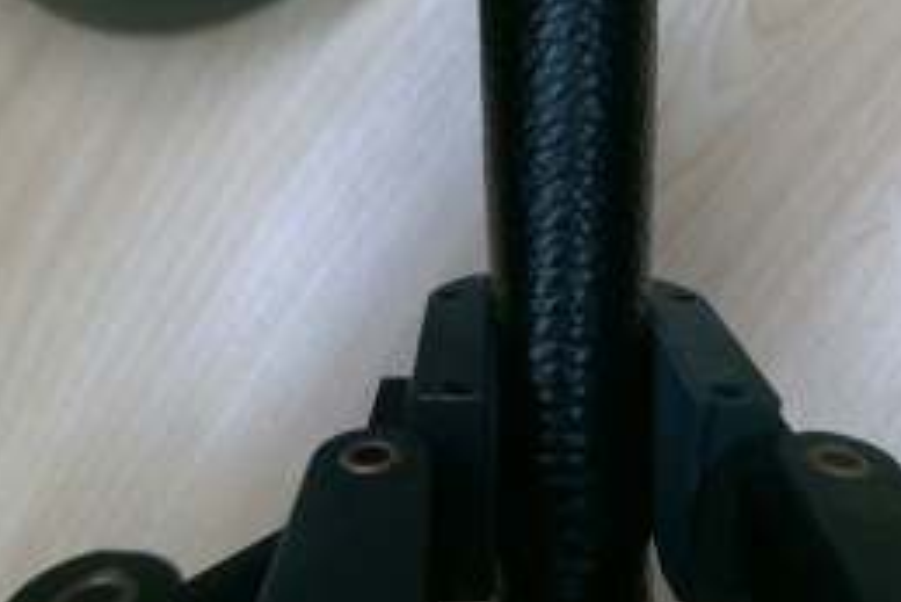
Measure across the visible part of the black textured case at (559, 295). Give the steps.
Actual size ≈ 1.8 cm
Edges: (495, 295), (648, 295)
Size in pixels = 648 - 495 = 153 px
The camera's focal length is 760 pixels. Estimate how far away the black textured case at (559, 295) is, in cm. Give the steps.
Distance = focal length × actual size / size in pixels = 760 × 1.8 / 153 = 8.9 cm
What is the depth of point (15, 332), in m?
0.202
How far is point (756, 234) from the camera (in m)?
0.168
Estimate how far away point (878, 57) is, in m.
0.165
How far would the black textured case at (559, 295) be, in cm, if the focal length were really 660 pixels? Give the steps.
Distance = focal length × actual size / size in pixels = 660 × 1.8 / 153 = 7.8 cm
